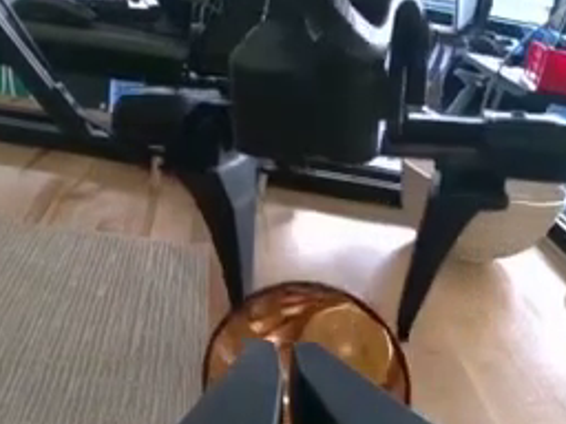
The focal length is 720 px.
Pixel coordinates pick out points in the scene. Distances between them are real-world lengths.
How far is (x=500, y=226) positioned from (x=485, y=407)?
0.236m

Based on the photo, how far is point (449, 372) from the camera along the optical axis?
476 mm

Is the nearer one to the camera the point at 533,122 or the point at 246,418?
the point at 246,418

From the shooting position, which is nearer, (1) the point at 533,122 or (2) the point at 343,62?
(2) the point at 343,62

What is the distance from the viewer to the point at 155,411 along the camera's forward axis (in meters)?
0.368

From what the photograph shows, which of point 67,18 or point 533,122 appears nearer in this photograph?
point 533,122

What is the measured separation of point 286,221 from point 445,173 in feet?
1.345

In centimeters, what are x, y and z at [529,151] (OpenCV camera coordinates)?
(8.6, -2.1, 26.4)

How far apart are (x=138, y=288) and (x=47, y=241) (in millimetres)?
93

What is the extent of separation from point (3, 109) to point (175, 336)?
0.450 metres

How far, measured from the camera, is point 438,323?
1.773 ft

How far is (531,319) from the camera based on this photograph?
0.585 meters

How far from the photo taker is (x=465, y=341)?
0.522 m

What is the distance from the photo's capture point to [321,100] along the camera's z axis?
8.90 inches

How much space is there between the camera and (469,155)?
27.1cm

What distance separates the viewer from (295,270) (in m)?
0.578

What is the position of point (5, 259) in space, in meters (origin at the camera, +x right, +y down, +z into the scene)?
(-0.197, 0.034, 0.492)
